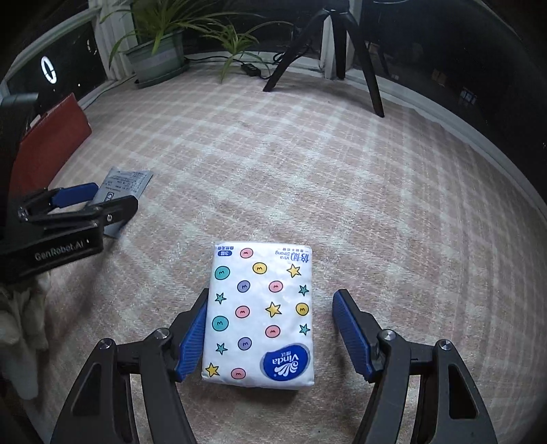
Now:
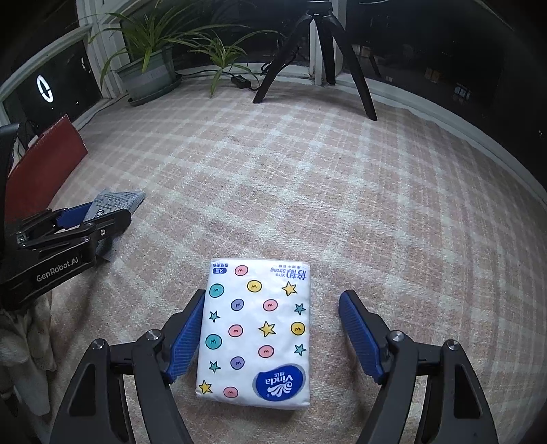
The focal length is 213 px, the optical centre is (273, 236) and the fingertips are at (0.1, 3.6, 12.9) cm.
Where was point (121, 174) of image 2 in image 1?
[128, 153]
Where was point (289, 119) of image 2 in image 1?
[299, 109]
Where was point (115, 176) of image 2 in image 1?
[121, 155]
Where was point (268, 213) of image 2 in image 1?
[278, 198]
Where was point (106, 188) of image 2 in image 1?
[112, 167]
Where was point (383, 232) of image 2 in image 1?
[386, 223]
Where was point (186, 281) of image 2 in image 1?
[195, 260]
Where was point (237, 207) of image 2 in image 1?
[247, 190]
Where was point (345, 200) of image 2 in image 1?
[352, 190]
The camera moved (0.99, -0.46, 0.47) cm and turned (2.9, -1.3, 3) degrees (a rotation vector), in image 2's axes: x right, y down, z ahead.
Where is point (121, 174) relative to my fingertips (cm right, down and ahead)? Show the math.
In image 1: (128, 153)
Lens distortion: large, but it has little effect on this depth
Without the rotation = (128, 153) rotated by (-2.9, 1.3, -3) degrees = (134, 174)
Shift in x = 134 - 121 = 13 px
Pixels from centre = 134 - 273 = -139 px
Depth = (focal length * move right - pixels from centre * move ahead) / shift = (213 * 0.99 - (-139) * 0.47) / 13 = (210.87 - (-65.33)) / 13 = 276.2 / 13 = 21.2 cm
Right of the camera ≈ -19.4 cm
Down from the camera ≈ -8.0 cm
Offset = (right, down, depth) - fingertips = (-19.4, -8.0, 21.2) - (0.1, 3.6, 12.9) = (-19.5, -11.6, 8.3) cm
Between the fingers? no
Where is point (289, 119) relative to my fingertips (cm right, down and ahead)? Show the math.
In image 1: (299, 109)
Lens distortion: too large to triangulate
Depth ≈ 23.5 cm
Right of the camera ≈ 2.0 cm
Down from the camera ≈ -14.7 cm
Offset = (right, down, depth) - fingertips = (2.0, -14.7, 23.5) - (0.1, 3.6, 12.9) = (1.9, -18.3, 10.6) cm
Between the fingers? no
